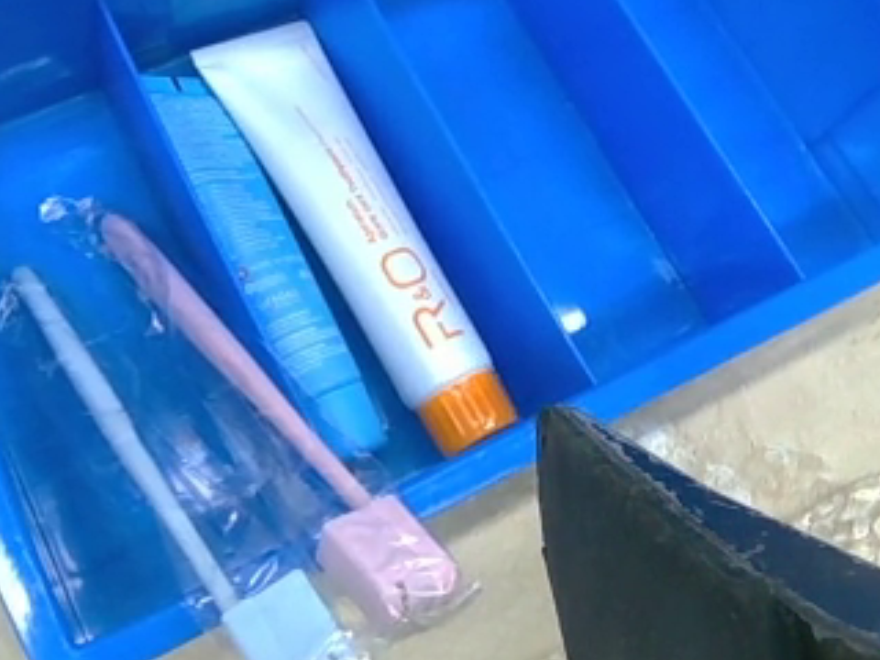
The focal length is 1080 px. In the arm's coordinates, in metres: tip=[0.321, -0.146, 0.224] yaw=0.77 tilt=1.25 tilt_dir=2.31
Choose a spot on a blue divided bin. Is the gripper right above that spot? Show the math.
Blue divided bin: at (672, 103)
Where the gripper would land: (197, 550)
Offset right in the picture ≈ 0.155 m
Offset up in the picture ≈ 0.152 m
Picture right, in the arm's axes = (cos(yaw), sin(yaw)) = (cos(0.77), sin(0.77)) = (0.718, 0.696)
Picture up, in the arm's axes = (-sin(yaw), cos(yaw)) = (-0.696, 0.718)
Move = offset right × picture right + offset up × picture up = 0.155 × (0.718, 0.696) + 0.152 × (-0.696, 0.718) = (0.005, 0.217) m
New position = tip + move = (0.321, -0.146) + (0.005, 0.217) = (0.326, 0.071) m
Distance to move = √(0.005² + 0.217²) = 0.217 m
Lined up (within 0.02 m)? 0.217 ≥ 0.02, so no
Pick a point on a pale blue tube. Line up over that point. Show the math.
Pale blue tube: at (240, 207)
Where the gripper would land: (197, 550)
Offset right in the picture ≈ 0.012 m
Offset up in the picture ≈ 0.118 m
Picture right, in the arm's axes = (cos(yaw), sin(yaw)) = (cos(0.77), sin(0.77)) = (0.718, 0.696)
Picture up, in the arm's axes = (-sin(yaw), cos(yaw)) = (-0.696, 0.718)
Move = offset right × picture right + offset up × picture up = 0.012 × (0.718, 0.696) + 0.118 × (-0.696, 0.718) = (-0.074, 0.093) m
New position = tip + move = (0.321, -0.146) + (-0.074, 0.093) = (0.247, -0.053) m
Distance to move = √((-0.074)² + 0.093²) = 0.119 m
Lined up before moving (within 0.02 m)? 0.119 ≥ 0.02, so no
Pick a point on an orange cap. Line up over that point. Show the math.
Orange cap: at (471, 408)
Where the gripper would land: (197, 550)
Offset right in the picture ≈ 0.085 m
Offset up in the picture ≈ 0.051 m
Picture right, in the arm's axes = (cos(yaw), sin(yaw)) = (cos(0.77), sin(0.77)) = (0.718, 0.696)
Picture up, in the arm's axes = (-sin(yaw), cos(yaw)) = (-0.696, 0.718)
Move = offset right × picture right + offset up × picture up = 0.085 × (0.718, 0.696) + 0.051 × (-0.696, 0.718) = (0.026, 0.096) m
New position = tip + move = (0.321, -0.146) + (0.026, 0.096) = (0.347, -0.050) m
Distance to move = √(0.026² + 0.096²) = 0.099 m
Lined up before moving (within 0.02 m)? 0.099 ≥ 0.02, so no
